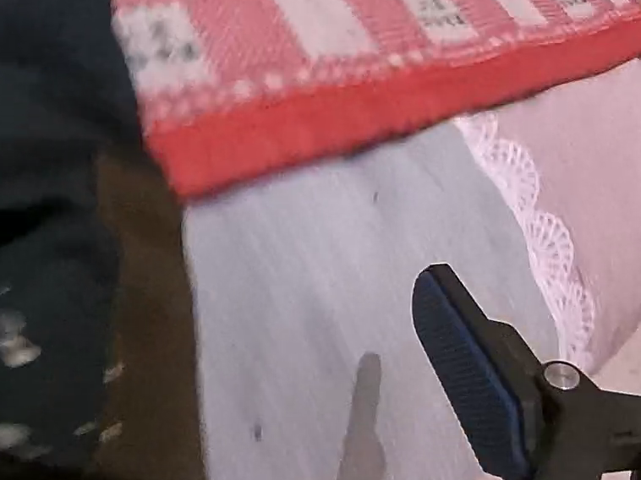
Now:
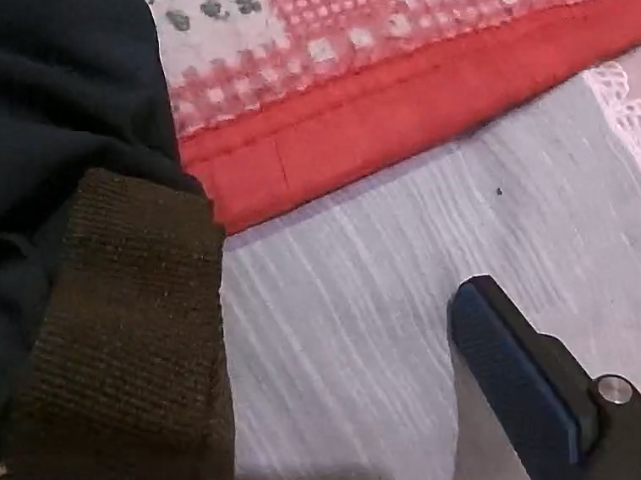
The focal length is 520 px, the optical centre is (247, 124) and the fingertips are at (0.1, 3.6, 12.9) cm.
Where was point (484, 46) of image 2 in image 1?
[371, 94]
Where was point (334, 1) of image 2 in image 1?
[254, 56]
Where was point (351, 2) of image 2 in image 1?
[267, 57]
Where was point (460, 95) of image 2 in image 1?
[348, 126]
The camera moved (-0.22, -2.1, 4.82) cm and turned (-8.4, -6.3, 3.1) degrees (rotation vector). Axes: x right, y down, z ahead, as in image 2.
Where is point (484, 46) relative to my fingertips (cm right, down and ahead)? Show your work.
In image 1: (371, 94)
Lens distortion: too large to triangulate
Estimated depth ≈ 14.6 cm
Right of the camera ≈ 7.3 cm
Down from the camera ≈ -2.4 cm
From the fingertips = (right, down, depth) - fingertips = (7.3, -2.4, 14.6) - (0.1, 3.6, 12.9) = (7.2, -6.0, 1.7) cm
If I closed now, would that point be between the fingertips? no
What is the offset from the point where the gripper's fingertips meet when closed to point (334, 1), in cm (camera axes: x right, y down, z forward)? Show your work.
In image 1: (254, 56)
Lens distortion: too large to triangulate
Estimated depth ≈ 14.4 cm
Right of the camera = (x - centre x) × depth / focal length = (334 - 247) × 14.4 / 520 = 2.4 cm
Down from the camera = (y - centre y) × depth / focal length = (1 - 124) × 14.4 / 520 = -3.4 cm
From the fingertips = (right, down, depth) - fingertips = (2.4, -3.4, 14.4) - (0.1, 3.6, 12.9) = (2.3, -7.0, 1.5) cm
If I closed now, would that point be between the fingertips? no
